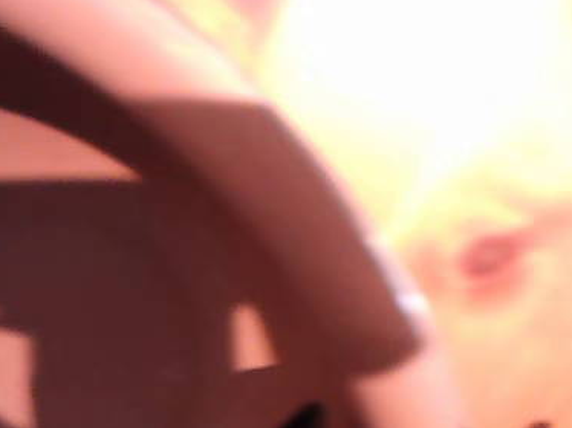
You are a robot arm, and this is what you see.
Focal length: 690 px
### From the spot at (363, 87), how far is the spot at (571, 201) (centimetres)? Reply in plain English.
Roughly 6.4 cm in a straight line.

### Find the distance between the spot at (306, 14) and the spot at (381, 222). (in centimetres) Reply in plain English.
Approximately 5.6 cm.

### distance camera the spot at (519, 251)
(in centimetres) Reply in plain English.
Depth: 18.4 cm.

### I want to know how far the spot at (490, 11) is from the spot at (519, 251). (in centimetres) Reply in plain English.
I get 6.3 cm.

### Does the spot at (306, 14) lie beyond 13 cm of the camera? Return a boolean.
True

### What's the camera depth reading for the spot at (490, 11) (centimetres)? Reply in plain English.
I'd estimate 17.6 cm.

